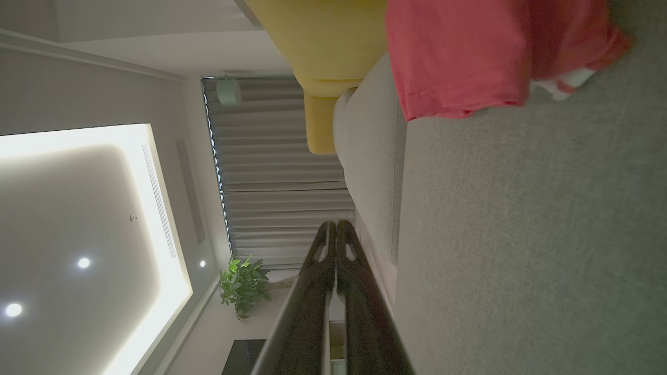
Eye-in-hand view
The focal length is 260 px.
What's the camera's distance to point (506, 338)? Estimated at 6.2 in.
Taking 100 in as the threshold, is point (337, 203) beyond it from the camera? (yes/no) Yes.
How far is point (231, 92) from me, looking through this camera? Roughly 116.5 in.
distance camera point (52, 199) About 73.4 in from the camera.
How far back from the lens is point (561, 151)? Roughly 4.8 in.
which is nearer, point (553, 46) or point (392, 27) That's point (553, 46).
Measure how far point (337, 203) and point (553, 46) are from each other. That's roughly 154.1 in.
